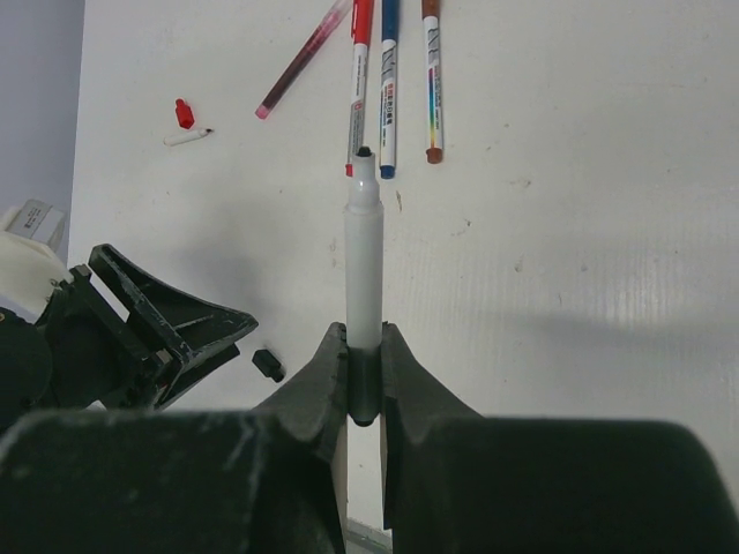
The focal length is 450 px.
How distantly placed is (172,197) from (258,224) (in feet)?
0.525

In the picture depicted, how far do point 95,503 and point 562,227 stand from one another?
257mm

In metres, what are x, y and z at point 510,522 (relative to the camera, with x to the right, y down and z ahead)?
(0.009, 0.016, 0.030)

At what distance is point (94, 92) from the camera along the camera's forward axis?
26.03 inches

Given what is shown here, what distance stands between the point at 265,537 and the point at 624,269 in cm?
24.3

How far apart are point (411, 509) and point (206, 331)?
0.289 m

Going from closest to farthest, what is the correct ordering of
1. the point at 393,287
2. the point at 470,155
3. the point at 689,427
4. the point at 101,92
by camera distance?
1. the point at 689,427
2. the point at 470,155
3. the point at 393,287
4. the point at 101,92

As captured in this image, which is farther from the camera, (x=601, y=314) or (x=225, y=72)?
(x=225, y=72)

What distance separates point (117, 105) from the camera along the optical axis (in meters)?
0.608

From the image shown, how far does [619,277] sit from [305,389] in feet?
0.663

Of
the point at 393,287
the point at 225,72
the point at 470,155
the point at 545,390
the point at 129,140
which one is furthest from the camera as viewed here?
the point at 129,140

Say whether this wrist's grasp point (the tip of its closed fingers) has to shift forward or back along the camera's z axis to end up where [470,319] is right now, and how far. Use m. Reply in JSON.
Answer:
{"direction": "forward", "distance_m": 0.131}

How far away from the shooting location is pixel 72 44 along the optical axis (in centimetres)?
75.7

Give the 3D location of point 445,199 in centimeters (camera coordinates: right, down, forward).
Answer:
(4.8, -5.3, 29.5)

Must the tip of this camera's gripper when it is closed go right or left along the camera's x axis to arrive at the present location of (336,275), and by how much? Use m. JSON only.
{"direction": "left", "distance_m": 0.025}

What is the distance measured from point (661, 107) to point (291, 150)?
0.272 metres

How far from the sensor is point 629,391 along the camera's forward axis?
22.6 cm

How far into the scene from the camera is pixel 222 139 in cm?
45.2

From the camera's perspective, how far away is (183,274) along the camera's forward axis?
0.484 meters

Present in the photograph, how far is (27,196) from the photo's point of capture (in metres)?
0.710

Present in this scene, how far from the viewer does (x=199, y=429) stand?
34 mm

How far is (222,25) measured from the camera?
0.464 meters

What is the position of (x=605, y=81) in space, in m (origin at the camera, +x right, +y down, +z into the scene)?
(0.126, -0.107, 0.240)

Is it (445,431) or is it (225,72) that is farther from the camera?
(225,72)

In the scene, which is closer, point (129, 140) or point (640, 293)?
point (640, 293)

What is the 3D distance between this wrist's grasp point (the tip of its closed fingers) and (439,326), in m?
0.151

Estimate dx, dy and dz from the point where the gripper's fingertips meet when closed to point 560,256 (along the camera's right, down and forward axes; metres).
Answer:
(0.107, -0.031, 0.100)
